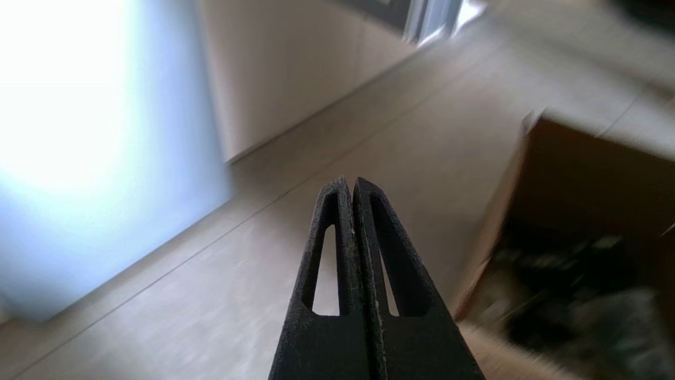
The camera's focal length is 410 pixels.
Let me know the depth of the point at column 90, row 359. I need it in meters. 0.95 m
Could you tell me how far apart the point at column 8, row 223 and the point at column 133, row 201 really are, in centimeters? 26 cm
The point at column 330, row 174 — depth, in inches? 55 in
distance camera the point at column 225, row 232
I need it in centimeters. 122 cm
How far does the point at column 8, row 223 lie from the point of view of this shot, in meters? 0.76 m
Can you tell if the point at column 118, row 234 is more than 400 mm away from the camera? Yes
